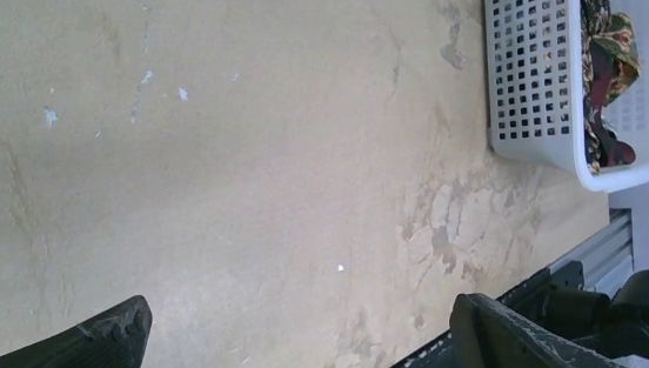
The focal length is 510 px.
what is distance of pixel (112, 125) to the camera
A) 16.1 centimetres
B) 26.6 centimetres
B
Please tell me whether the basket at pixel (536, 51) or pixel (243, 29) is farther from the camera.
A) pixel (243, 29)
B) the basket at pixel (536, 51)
B
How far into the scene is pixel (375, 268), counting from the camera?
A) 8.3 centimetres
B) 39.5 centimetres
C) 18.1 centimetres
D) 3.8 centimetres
B
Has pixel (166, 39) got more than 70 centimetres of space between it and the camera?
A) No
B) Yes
A
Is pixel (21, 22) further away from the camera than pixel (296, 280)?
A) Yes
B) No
B
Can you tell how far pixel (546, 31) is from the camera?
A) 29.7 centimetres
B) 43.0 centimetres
B
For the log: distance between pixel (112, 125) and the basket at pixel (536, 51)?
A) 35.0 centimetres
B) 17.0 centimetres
A
